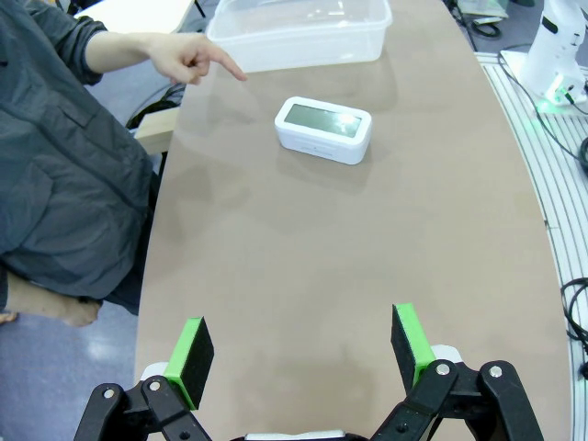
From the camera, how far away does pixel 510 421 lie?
0.065 m

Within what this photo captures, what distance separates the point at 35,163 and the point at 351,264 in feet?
1.514

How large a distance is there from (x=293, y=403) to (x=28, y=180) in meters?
0.457

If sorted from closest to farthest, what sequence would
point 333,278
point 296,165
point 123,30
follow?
point 333,278, point 296,165, point 123,30

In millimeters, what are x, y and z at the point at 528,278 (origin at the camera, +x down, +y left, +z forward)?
(72, -316, 373)

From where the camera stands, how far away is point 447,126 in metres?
0.489

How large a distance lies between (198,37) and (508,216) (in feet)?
1.657

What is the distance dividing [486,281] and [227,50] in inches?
21.76

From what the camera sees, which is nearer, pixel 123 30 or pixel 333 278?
pixel 333 278

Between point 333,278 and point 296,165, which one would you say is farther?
point 296,165

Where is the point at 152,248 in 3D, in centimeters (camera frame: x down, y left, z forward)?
(3.4, 21.6, 47.2)

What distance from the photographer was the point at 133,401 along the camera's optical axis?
89mm

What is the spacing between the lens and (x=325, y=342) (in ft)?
1.267

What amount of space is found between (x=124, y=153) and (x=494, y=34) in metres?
2.469

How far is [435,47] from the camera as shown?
0.572 metres

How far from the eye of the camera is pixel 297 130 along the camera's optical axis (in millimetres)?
465

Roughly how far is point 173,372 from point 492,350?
392 mm

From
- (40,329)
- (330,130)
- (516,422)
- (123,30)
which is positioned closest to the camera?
(516,422)

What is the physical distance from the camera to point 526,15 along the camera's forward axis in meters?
1.919

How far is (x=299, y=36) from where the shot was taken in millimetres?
500

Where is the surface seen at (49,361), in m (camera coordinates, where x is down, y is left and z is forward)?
(0.733, 1.334, 1.340)

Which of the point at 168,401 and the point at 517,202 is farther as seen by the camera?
the point at 517,202

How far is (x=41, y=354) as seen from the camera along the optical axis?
4.468 ft
